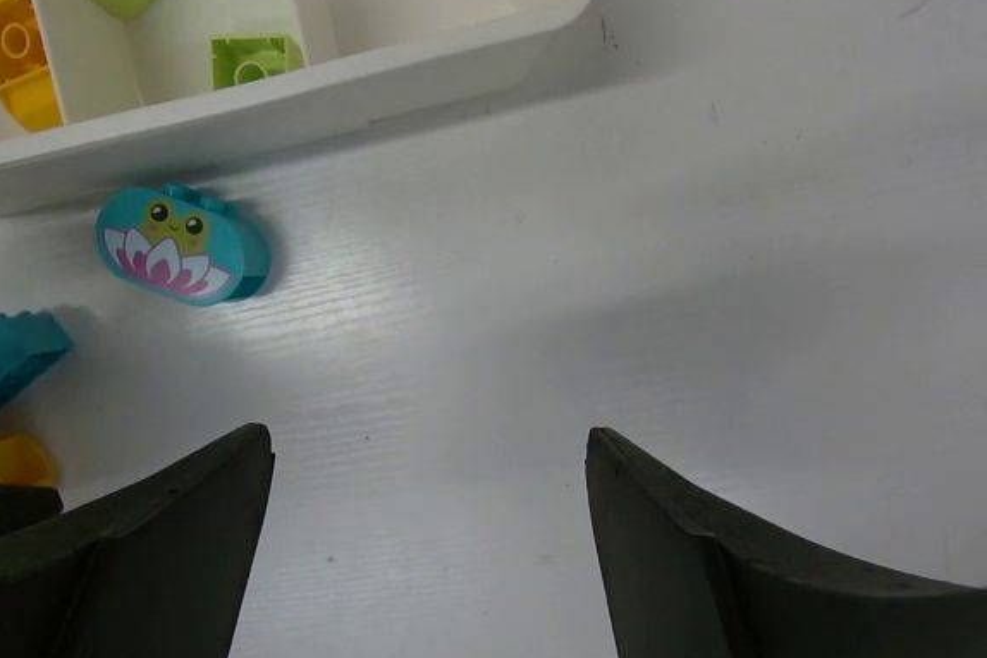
Robot self-check: advance 26 cm in gripper direction; still short of the tray @ x=317, y=95?
no
Robot self-check: advance 25 cm in gripper direction; still short of the oval teal brick @ x=183, y=244?
no
Sideways adjustment for the oval teal brick @ x=183, y=244 (cm)?
left: 10.1 cm
Relative to my gripper, is the tray @ x=317, y=95 on the left or the right?
left
